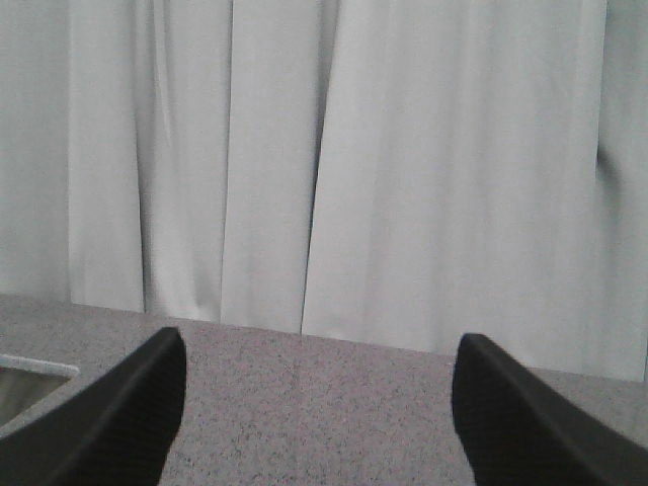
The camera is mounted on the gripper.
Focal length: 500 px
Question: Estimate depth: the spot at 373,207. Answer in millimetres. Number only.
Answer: 636

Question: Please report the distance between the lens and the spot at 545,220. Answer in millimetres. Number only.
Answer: 614

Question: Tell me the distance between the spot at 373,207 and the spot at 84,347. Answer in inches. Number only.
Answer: 15.6

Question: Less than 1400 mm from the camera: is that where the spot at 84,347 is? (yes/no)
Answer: yes

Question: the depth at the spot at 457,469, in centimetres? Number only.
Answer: 43.9

